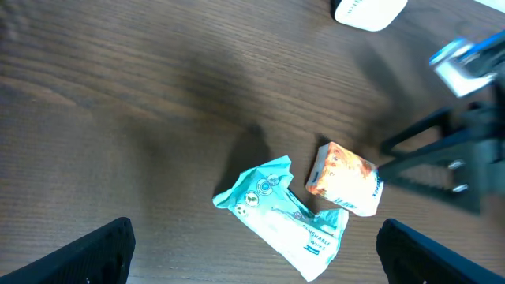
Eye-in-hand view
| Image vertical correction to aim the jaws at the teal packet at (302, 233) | down |
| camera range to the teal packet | 21.1 centimetres |
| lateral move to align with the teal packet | right 4.0 centimetres |
